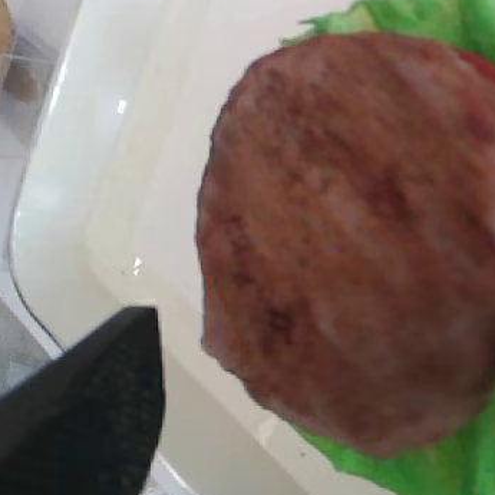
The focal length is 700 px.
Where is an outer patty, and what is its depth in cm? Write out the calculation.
Position in the image: (372, 237)
Edge pixels: (368, 452), (376, 33)
Size in pixels = sqrt((376 - 368)^2 + (452 - 33)^2) = 419 px
Real size: about 7.8 cm
Distance from the camera = focal length * real size / size in pixels = 700 * 7.8 / 419 = 13.0 cm
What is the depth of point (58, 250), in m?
0.260
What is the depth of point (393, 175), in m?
0.120
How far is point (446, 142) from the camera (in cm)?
12.0
